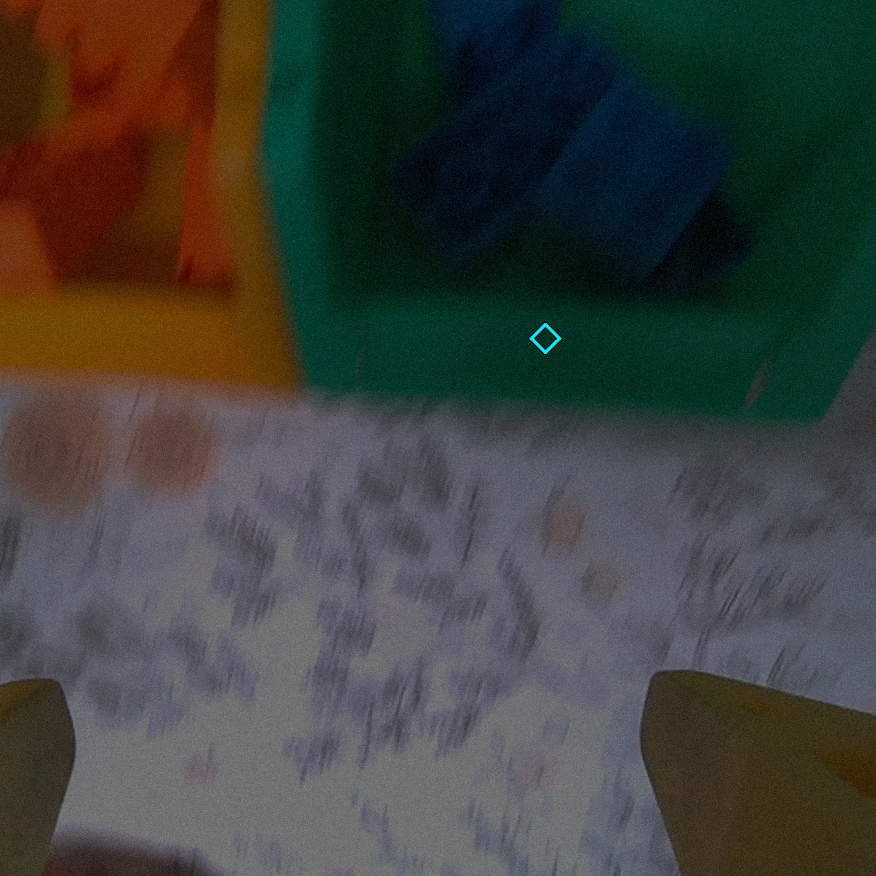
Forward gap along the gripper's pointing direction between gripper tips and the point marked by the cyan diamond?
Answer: 3.3 in
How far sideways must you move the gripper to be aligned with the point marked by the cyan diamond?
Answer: Right 1.7 in
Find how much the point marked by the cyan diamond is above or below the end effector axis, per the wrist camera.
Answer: Up 1.0 in
